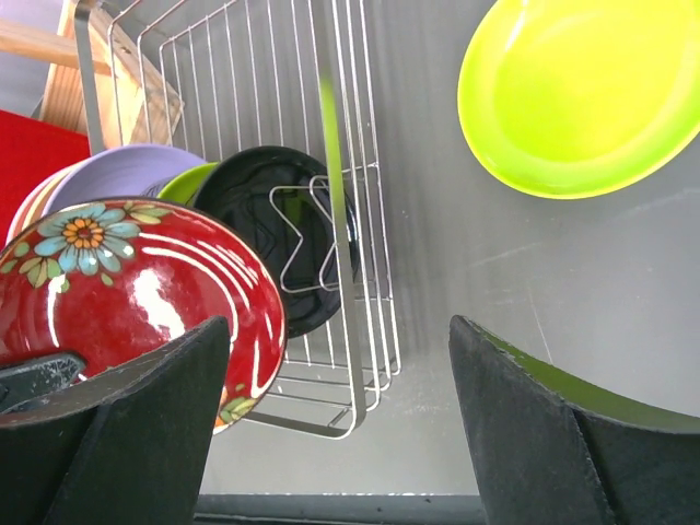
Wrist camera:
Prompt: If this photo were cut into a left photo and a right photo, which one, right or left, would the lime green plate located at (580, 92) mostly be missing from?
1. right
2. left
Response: 2. left

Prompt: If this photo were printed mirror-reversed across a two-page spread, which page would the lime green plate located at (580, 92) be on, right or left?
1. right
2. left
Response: 2. left

